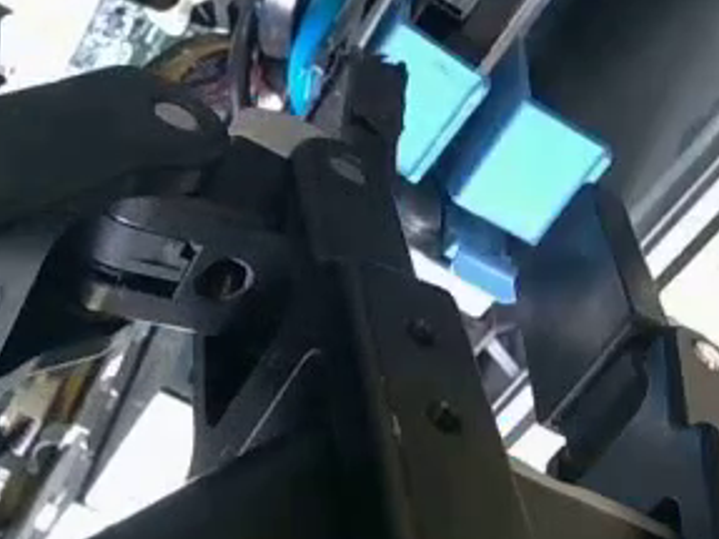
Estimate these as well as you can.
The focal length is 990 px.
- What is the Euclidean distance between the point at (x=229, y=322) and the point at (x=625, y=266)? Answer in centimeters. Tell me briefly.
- It comes to 5.7 cm.
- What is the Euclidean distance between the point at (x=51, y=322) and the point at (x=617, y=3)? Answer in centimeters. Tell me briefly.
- It comes to 22.1 cm.
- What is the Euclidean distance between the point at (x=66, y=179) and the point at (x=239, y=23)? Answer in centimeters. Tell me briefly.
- It comes to 16.3 cm.
